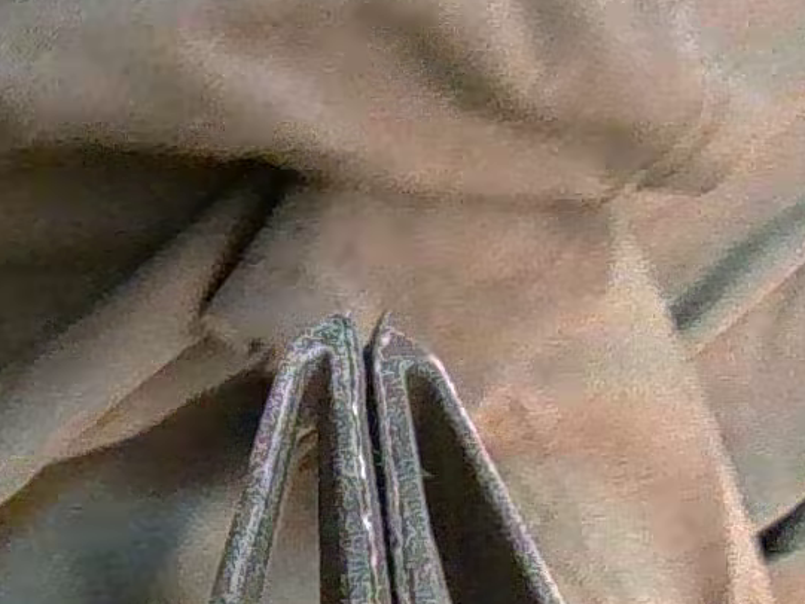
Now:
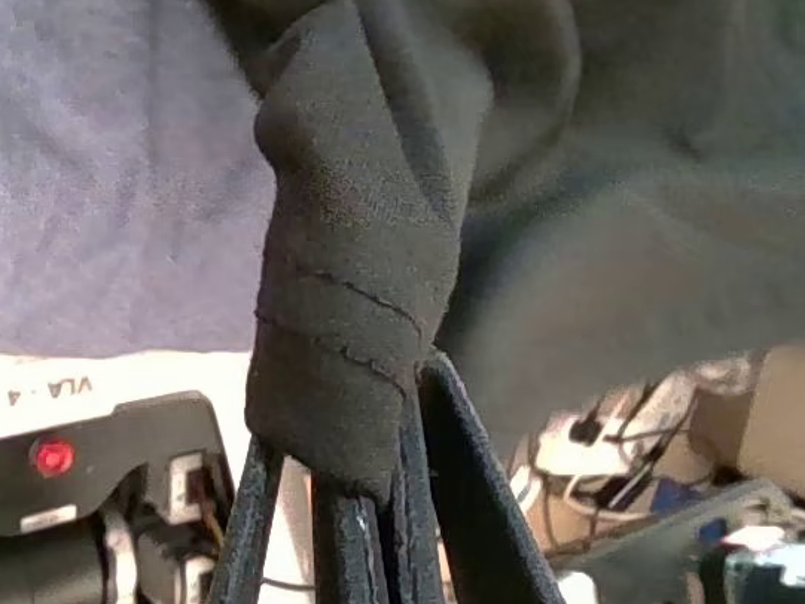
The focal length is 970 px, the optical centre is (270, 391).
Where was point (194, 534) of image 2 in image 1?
out of view
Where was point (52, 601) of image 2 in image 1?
out of view
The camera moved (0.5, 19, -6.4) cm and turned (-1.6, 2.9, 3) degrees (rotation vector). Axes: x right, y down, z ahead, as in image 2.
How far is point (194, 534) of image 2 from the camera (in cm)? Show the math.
In image 1: out of view, so can't triangulate
Depth by eye ≈ 74.3 cm
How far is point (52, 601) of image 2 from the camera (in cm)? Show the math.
In image 1: out of view, so can't triangulate
Depth by eye ≈ 72.7 cm
